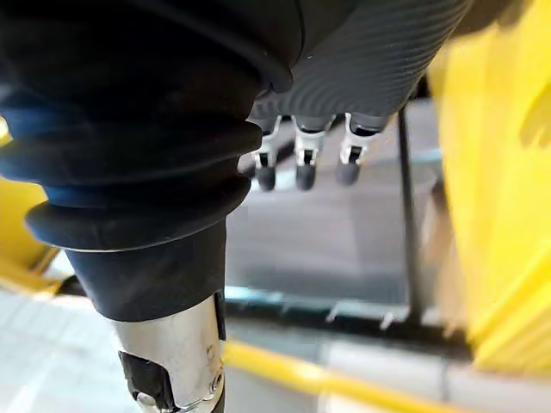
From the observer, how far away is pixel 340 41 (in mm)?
67

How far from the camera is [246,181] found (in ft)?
0.234

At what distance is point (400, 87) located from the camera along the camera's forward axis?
8.7cm

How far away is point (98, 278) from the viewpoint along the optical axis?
6.4cm

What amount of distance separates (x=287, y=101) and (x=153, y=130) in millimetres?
63

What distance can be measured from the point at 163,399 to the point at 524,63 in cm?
24.3

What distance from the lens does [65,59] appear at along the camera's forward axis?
3.8 centimetres

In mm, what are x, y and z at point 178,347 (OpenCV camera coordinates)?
(-27, 39, 79)

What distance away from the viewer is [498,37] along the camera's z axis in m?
0.165

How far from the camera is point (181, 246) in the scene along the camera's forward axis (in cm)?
6.5

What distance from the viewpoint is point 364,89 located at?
0.286ft

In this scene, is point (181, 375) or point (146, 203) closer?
point (146, 203)

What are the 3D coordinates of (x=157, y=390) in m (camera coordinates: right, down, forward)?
(-0.035, 0.055, 0.083)

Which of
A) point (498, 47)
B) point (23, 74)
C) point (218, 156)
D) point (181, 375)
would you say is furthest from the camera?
point (498, 47)

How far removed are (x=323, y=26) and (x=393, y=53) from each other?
0.078 ft

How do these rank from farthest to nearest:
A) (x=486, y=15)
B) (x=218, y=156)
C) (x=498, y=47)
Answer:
(x=498, y=47) > (x=486, y=15) > (x=218, y=156)

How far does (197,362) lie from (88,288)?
0.042 metres

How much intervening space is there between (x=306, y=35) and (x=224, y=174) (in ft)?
0.125

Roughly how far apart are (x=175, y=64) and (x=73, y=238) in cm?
4.1

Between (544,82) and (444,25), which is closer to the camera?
(444,25)

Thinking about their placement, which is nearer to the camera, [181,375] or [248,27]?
[248,27]

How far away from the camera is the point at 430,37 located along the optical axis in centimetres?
6.7

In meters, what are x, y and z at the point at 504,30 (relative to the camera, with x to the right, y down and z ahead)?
(0.146, -0.117, 0.156)
